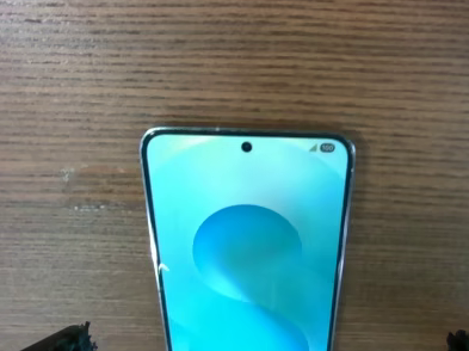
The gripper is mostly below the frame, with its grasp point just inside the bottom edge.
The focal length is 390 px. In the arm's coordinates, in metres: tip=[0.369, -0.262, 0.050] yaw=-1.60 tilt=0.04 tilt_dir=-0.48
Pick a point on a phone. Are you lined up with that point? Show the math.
Phone: at (248, 188)
Spot straight below the gripper: (274, 247)
Error right in the picture ≈ -0.009 m
Error up in the picture ≈ 0.023 m
Picture right, in the arm's axes = (cos(yaw), sin(yaw)) = (cos(-1.60), sin(-1.60)) = (-0.029, -1.000)
Picture up, in the arm's axes = (-sin(yaw), cos(yaw)) = (1.000, -0.029)
Move = error right × picture right + error up × picture up = -0.009 × (-0.029, -1.000) + 0.023 × (1.000, -0.029) = (0.023, 0.008) m
New position = tip + move = (0.369, -0.262) + (0.023, 0.008) = (0.392, -0.254) m
Distance to move = √(0.023² + 0.008²) = 0.024 m
Lined up (within 0.02 m)? 0.024 ≥ 0.02, so no
